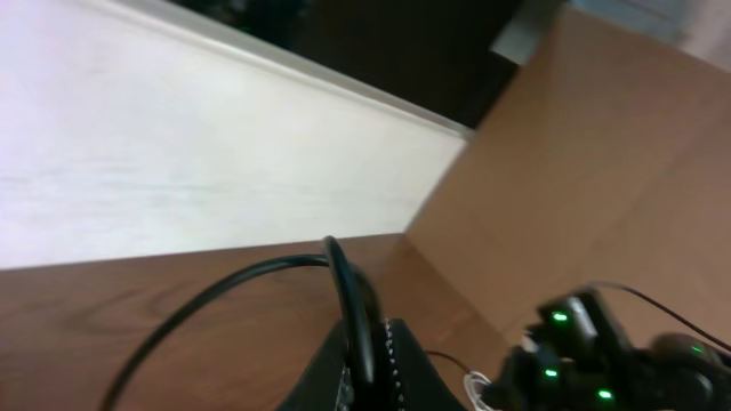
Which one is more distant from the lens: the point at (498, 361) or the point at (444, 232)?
point at (444, 232)
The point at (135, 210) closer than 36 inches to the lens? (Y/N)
Y
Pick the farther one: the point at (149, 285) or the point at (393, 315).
point at (393, 315)
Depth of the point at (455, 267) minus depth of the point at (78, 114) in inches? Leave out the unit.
26.6
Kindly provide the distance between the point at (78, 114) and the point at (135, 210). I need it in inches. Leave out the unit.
6.5
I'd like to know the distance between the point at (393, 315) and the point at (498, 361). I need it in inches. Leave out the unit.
11.9
